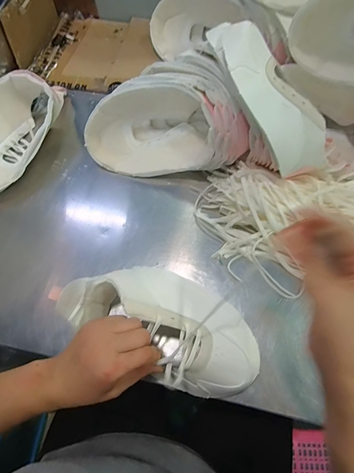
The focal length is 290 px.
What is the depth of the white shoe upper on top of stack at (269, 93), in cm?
40.4
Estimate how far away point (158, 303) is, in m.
0.339
